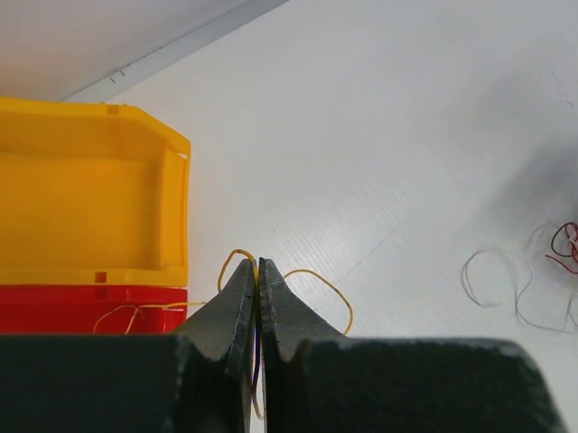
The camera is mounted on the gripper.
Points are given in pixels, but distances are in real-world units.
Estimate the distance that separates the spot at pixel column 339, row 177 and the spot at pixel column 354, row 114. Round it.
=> About 0.07 m
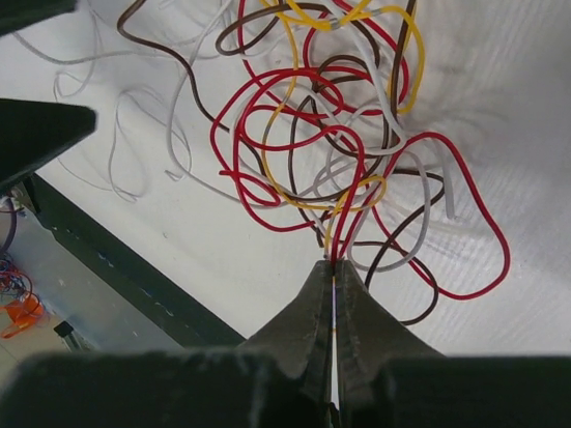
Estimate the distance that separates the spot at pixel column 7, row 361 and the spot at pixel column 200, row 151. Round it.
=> About 2.89 m
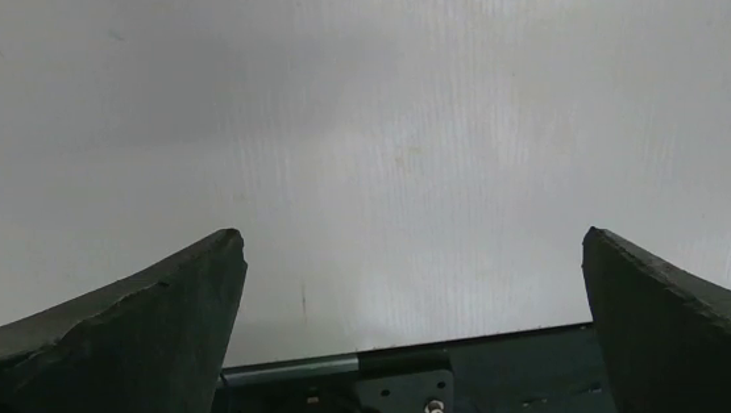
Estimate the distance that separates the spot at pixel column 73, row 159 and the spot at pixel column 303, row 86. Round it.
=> About 0.14 m
